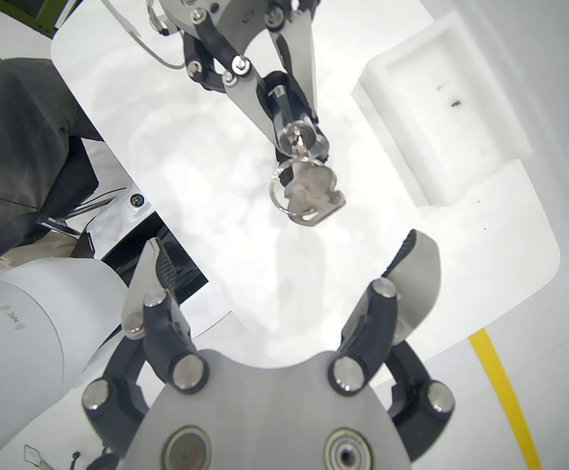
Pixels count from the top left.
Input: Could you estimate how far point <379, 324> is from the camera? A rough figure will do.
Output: I'd say 0.07 metres.
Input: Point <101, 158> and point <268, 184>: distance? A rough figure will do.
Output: That's roughly 1.11 metres.
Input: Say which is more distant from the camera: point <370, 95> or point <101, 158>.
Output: Point <101, 158> is the farther one.
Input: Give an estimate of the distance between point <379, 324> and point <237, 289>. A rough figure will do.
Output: Approximately 0.39 metres.
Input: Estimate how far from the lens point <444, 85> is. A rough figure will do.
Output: I'd say 0.32 metres.
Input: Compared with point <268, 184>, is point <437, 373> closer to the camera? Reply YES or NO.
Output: NO.
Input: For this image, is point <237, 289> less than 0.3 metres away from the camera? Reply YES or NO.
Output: NO.
